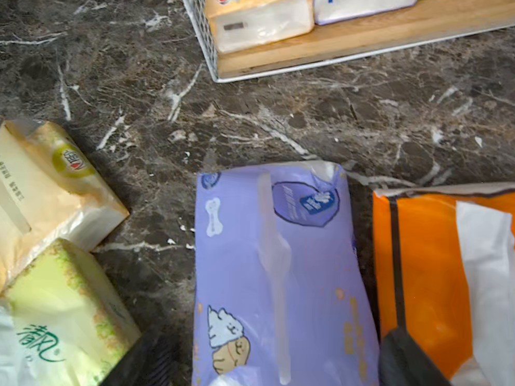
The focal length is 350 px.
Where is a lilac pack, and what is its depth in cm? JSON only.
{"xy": [286, 338], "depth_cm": 17.5}
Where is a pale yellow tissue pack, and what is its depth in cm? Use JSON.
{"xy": [25, 191], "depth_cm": 24.9}
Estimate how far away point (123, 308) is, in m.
0.246
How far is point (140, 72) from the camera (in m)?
0.374
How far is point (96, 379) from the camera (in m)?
0.188
